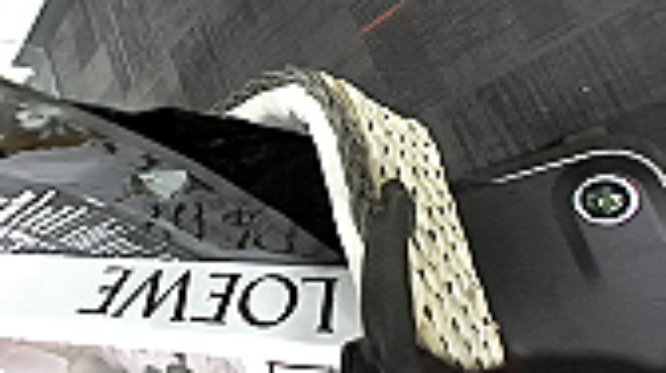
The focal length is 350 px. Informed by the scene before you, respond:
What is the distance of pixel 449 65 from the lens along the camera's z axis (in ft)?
2.350

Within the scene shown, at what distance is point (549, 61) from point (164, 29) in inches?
46.71

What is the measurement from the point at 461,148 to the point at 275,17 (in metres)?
0.617

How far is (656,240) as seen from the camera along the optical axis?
13.96 inches

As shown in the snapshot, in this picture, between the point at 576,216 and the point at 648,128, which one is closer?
the point at 576,216

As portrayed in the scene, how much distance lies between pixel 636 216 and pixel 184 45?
1.246m

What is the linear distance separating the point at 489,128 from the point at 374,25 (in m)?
0.352

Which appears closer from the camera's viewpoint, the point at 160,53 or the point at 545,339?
the point at 545,339

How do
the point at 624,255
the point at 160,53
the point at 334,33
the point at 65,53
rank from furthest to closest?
the point at 65,53 > the point at 160,53 > the point at 334,33 > the point at 624,255

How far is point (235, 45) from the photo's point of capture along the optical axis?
40.89 inches

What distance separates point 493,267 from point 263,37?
846 mm

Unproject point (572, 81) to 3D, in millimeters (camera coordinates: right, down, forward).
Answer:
(442, -191, 608)

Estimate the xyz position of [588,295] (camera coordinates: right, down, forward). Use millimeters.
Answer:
(298, 119, 386)

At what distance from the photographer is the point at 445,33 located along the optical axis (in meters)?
0.715

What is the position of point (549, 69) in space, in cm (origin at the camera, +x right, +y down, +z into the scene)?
(41.0, -21.8, 62.5)

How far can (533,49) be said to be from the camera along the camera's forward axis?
635mm

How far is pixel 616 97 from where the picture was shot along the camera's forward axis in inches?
22.73

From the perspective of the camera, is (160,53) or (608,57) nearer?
(608,57)

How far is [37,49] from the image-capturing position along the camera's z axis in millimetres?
1744

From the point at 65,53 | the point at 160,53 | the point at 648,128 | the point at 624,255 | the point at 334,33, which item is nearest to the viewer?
the point at 624,255

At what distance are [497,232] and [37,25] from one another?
7.077ft

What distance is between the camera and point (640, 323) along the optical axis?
14.19 inches

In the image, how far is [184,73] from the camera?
1180 millimetres
